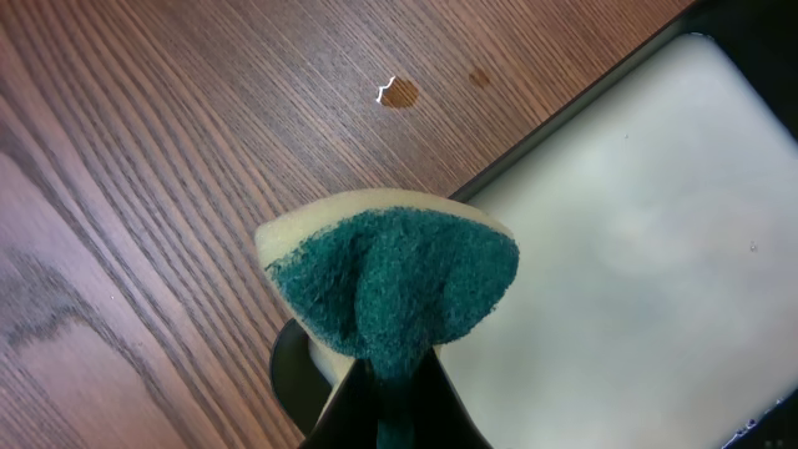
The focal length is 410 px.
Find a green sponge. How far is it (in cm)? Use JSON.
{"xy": [392, 281], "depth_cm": 7.8}
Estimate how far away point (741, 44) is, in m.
0.192
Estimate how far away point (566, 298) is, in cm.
19.9
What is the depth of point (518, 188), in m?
0.200
